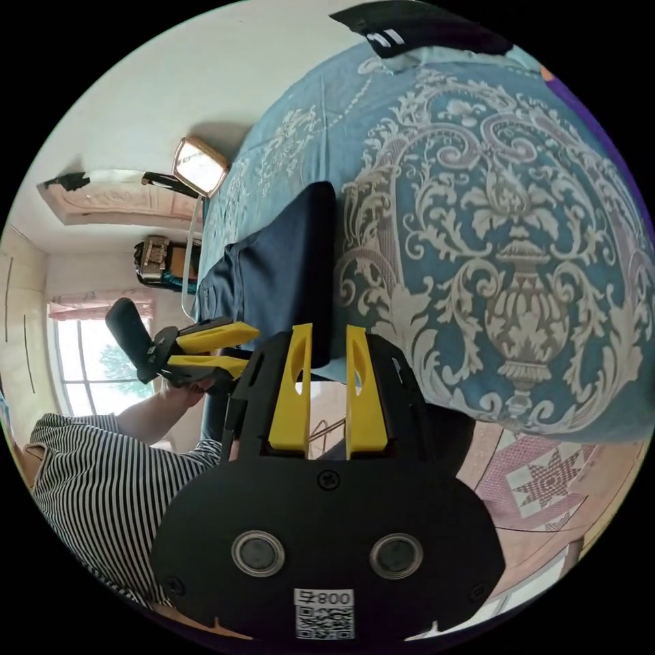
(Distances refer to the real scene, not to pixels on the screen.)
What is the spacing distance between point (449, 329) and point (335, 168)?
0.29 meters

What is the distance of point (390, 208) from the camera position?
177 millimetres

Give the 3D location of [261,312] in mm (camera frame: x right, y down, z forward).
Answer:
(-132, -40, 352)

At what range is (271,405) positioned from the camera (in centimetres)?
7.1

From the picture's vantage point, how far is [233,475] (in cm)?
4.3

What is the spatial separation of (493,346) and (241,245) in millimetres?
519

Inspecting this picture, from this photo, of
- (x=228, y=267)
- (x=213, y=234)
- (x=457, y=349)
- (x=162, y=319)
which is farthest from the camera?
(x=162, y=319)

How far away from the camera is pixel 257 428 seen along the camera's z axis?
0.204 feet

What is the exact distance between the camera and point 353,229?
215mm

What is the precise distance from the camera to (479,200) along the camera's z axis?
11.2 centimetres

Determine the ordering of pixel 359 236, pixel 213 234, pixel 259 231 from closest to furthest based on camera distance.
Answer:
pixel 359 236
pixel 259 231
pixel 213 234

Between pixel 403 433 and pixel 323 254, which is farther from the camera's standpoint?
pixel 323 254

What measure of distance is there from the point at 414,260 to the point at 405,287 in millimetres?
27

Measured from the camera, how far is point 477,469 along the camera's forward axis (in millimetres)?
497

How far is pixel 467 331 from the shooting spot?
0.13m

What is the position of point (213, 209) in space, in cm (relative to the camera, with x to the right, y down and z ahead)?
(-70.6, -74.7, 89.2)

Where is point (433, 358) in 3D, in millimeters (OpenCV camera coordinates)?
(88, 22, 148)

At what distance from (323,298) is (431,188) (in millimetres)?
170

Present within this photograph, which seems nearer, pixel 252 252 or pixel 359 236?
pixel 359 236

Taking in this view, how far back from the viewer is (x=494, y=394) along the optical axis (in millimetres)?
111

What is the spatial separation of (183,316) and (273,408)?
3.71 metres

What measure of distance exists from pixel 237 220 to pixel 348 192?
1.707ft

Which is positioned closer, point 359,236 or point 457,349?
point 457,349
